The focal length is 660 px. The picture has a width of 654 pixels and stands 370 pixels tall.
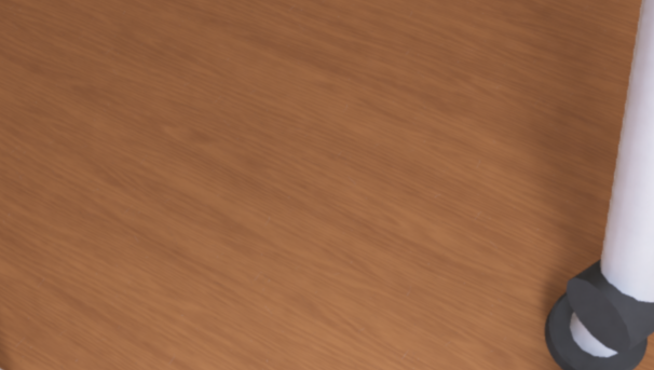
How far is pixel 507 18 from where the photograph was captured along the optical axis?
1.05 m

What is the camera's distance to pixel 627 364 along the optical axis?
72.5 centimetres

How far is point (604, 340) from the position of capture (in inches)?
25.43

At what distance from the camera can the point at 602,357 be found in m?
0.73

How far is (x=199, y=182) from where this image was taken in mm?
938

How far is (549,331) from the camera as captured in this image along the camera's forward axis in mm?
755

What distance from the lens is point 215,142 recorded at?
97.1cm

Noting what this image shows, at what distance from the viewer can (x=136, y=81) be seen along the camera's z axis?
3.423 feet

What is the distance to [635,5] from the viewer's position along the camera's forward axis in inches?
40.99
